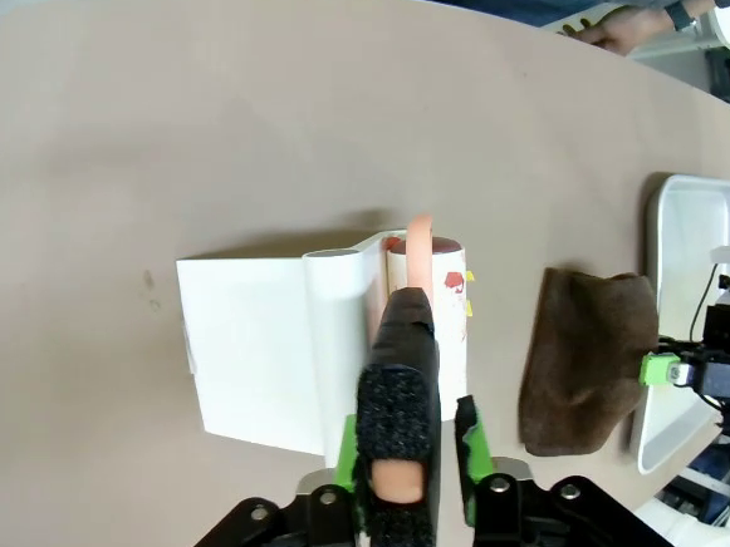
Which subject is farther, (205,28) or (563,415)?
(563,415)

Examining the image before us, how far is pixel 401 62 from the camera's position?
273mm

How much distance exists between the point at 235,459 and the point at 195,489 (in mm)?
34

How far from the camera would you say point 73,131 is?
0.20m

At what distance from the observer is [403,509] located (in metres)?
0.11

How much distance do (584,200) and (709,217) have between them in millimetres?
300

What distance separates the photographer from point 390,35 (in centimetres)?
26.7

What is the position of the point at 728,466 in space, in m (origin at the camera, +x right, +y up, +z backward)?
(1.641, -0.856, -1.455)

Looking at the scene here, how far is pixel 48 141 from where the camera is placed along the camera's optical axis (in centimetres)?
19.2

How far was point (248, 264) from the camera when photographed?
21.3 cm

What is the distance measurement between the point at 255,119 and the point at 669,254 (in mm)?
460

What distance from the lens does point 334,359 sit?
0.610 ft

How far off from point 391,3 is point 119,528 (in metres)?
0.38

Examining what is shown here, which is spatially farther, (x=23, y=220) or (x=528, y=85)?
(x=528, y=85)

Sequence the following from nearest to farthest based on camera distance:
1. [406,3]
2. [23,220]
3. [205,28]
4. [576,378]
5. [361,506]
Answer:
[361,506] → [23,220] → [205,28] → [406,3] → [576,378]

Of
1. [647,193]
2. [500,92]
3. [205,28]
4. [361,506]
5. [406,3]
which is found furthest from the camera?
[647,193]

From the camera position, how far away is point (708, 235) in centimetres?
49.3

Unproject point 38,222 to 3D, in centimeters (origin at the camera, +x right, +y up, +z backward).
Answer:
(-17.1, 2.8, -19.6)

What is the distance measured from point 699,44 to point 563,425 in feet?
3.25

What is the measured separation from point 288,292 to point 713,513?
229.2 cm

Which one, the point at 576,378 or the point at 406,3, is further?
the point at 576,378

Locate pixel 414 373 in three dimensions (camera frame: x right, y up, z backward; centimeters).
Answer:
(1.2, -2.5, -11.3)

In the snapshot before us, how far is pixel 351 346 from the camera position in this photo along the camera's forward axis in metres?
0.18
